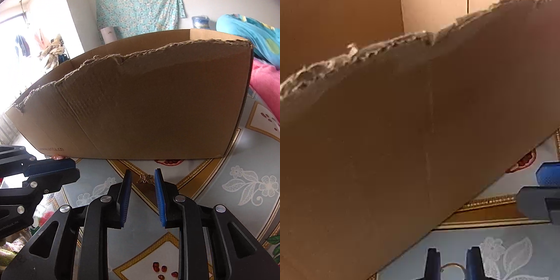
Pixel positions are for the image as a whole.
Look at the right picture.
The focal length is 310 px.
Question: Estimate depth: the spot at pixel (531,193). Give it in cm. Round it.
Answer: It's about 14 cm away.

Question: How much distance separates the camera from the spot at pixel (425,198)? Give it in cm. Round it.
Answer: Close to 14 cm.

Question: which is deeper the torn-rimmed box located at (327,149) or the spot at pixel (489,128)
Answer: That would be the spot at pixel (489,128).

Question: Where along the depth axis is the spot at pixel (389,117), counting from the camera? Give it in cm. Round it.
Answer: 10 cm from the camera.

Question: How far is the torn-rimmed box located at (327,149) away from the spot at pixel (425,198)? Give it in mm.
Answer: 64 mm

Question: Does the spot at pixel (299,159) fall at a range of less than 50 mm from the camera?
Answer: no

